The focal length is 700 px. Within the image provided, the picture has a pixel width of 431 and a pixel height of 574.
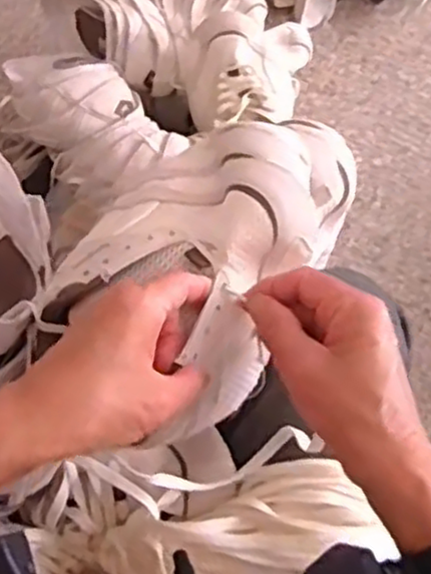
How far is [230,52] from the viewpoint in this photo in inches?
35.08

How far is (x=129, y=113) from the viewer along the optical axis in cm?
89.2

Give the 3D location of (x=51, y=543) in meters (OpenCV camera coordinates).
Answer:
(-0.116, 0.176, 0.510)

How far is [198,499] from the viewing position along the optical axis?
517 mm

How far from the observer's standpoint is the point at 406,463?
35.4cm

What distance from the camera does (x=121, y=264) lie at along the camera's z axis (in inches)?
16.54

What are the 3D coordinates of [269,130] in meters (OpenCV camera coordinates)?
(0.037, -0.108, 0.477)

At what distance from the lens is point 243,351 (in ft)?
1.448

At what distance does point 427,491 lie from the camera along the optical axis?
349 mm

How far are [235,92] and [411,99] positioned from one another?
1.567 feet

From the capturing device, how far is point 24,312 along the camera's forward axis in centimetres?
44.1

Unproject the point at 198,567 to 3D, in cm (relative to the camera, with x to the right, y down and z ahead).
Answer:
(-1.3, 17.8, 48.4)

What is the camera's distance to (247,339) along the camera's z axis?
1.444 ft
